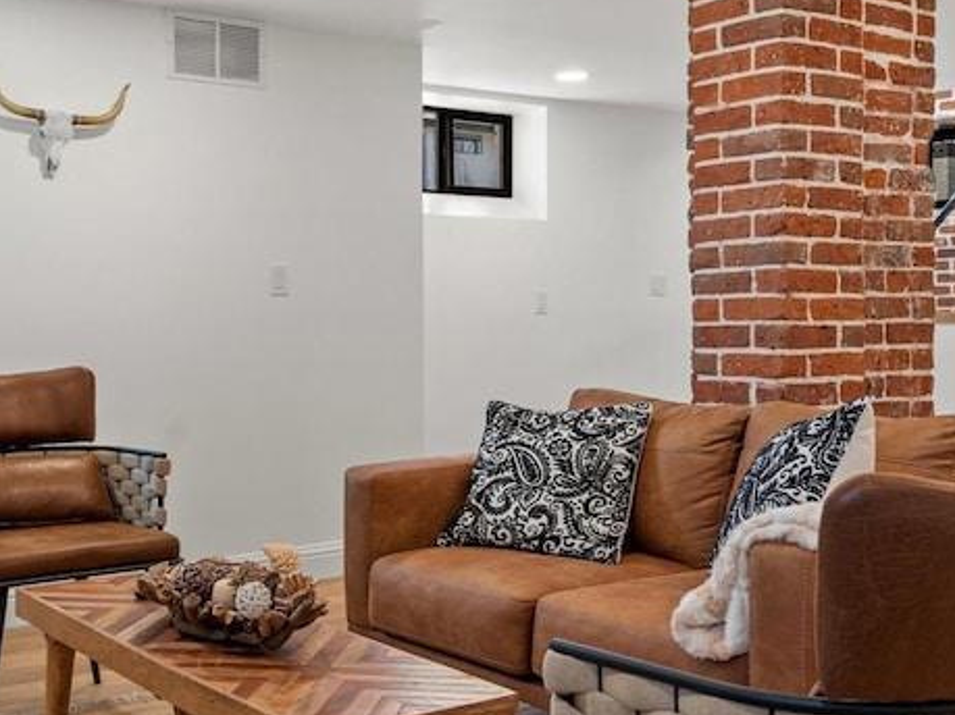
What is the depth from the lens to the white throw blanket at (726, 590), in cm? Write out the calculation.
Edge pixels: (810, 501), (701, 660)
Physical size across the line of sight ≈ 35.6 cm
Apparent size = √((810 − 701)² + (660 − 501)²) = 193 px
Focal length ≈ 1290 px
Distance from the camera = focal length × physical size ÷ apparent size = 1290 × 35.6 ÷ 193 = 237.9 cm
